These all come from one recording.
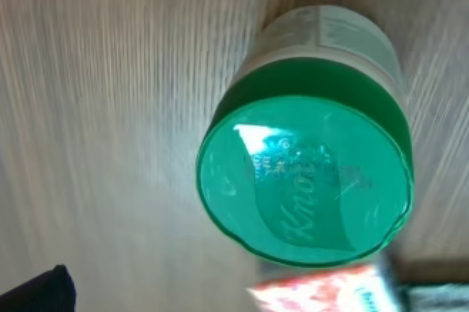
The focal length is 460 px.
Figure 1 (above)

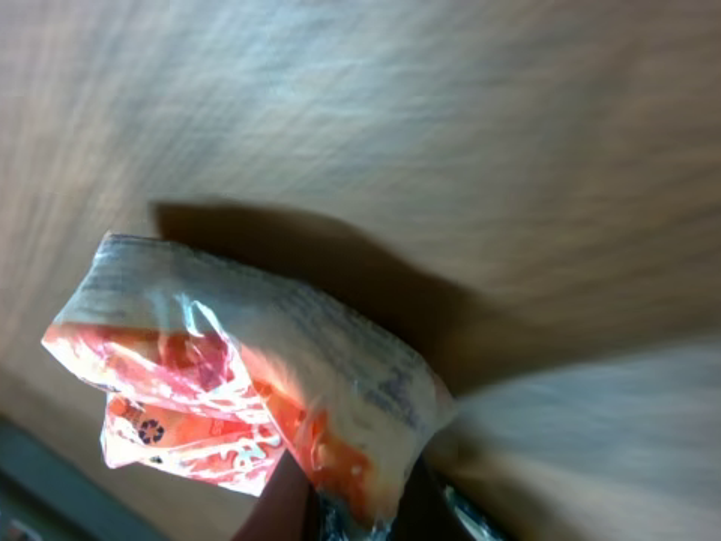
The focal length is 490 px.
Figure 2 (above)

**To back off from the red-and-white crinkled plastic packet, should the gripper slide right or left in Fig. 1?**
left

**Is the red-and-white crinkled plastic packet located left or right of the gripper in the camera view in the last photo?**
left

